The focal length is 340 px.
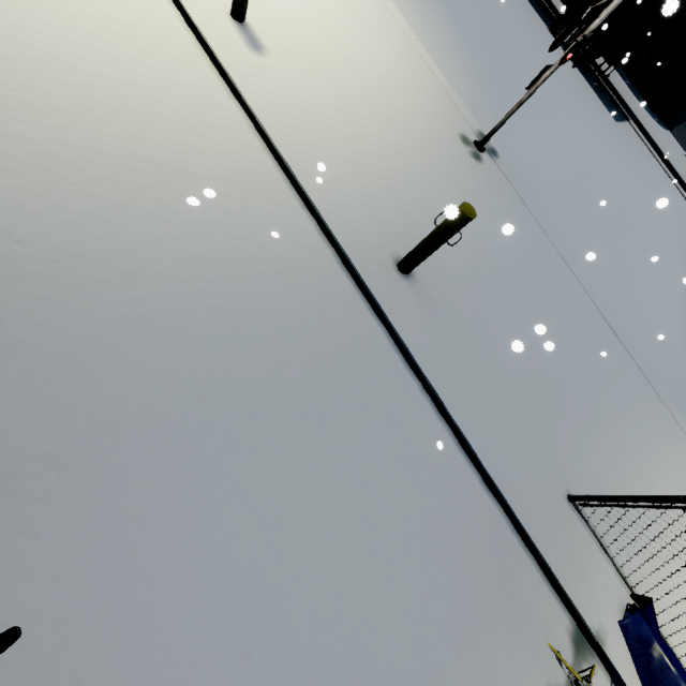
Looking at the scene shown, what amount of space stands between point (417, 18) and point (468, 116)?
12.3 ft

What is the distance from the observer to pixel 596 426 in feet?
17.7

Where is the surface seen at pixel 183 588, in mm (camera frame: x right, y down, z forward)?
(-1147, 1773, 2473)

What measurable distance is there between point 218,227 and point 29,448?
249cm

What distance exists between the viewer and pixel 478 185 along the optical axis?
21.1 feet

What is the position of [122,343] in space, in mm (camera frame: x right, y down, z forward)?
(-1829, 4, 2848)

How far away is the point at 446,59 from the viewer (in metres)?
8.61

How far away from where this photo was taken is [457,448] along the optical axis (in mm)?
4113

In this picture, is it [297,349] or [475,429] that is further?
[475,429]

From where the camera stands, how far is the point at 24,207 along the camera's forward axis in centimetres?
287

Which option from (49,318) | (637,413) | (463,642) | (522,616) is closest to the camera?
(49,318)

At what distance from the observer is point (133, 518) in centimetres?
248

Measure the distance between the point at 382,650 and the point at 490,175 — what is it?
7588mm

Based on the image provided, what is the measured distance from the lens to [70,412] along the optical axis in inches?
99.6

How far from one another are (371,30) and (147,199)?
6231 millimetres

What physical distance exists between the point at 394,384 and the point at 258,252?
84.7 inches

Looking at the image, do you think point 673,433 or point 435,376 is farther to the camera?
point 673,433

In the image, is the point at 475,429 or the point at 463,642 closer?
the point at 463,642

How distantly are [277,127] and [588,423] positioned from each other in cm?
625

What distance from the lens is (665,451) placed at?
20.1 ft

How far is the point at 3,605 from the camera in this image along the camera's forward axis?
6.73 feet

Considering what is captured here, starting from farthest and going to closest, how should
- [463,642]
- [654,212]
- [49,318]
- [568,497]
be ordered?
[654,212] > [568,497] > [463,642] > [49,318]

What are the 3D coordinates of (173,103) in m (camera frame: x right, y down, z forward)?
(-1.97, -2.78, 3.99)
